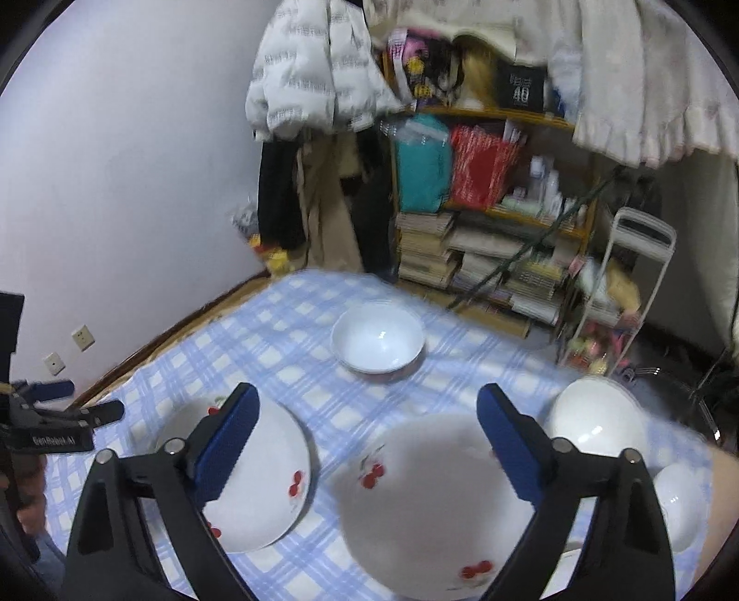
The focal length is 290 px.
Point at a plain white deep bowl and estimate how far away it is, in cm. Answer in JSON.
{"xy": [375, 336], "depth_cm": 38.1}
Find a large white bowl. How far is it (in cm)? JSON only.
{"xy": [596, 414], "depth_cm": 22.8}
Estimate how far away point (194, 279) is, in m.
1.07
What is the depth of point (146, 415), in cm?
29.7
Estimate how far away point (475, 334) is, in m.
0.40
